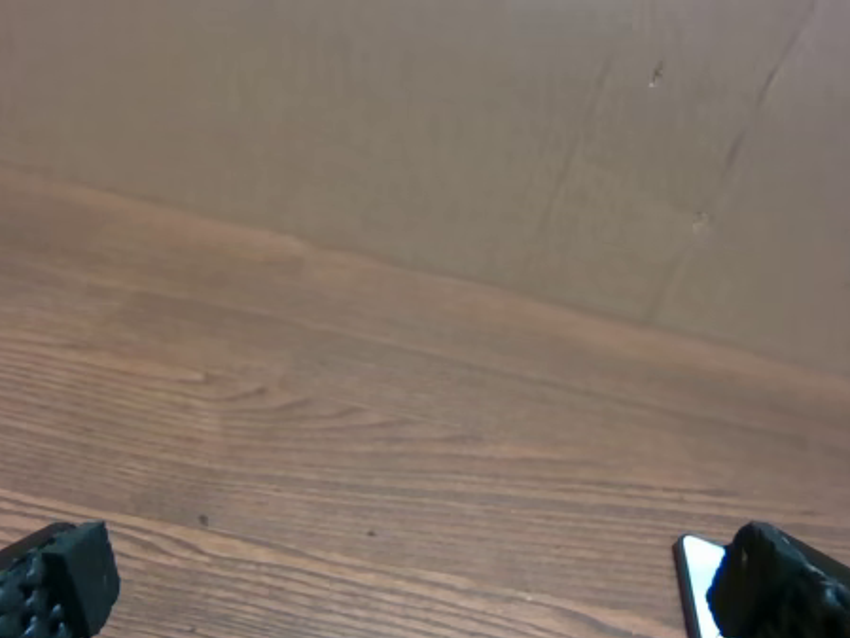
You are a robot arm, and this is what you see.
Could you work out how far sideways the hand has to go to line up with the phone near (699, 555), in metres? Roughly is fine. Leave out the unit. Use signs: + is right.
+0.18
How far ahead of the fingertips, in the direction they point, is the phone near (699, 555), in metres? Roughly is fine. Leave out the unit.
0.19
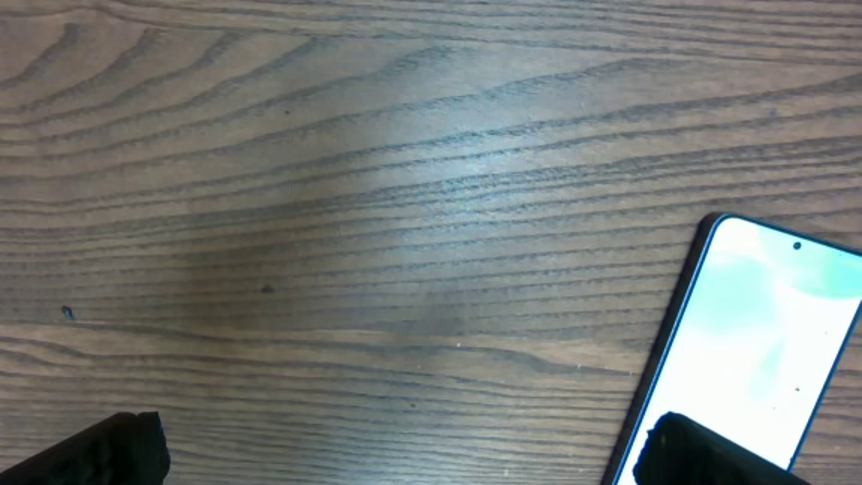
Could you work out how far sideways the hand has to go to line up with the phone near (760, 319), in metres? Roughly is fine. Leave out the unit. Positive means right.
+0.16
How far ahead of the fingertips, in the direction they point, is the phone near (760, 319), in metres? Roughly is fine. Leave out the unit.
0.10
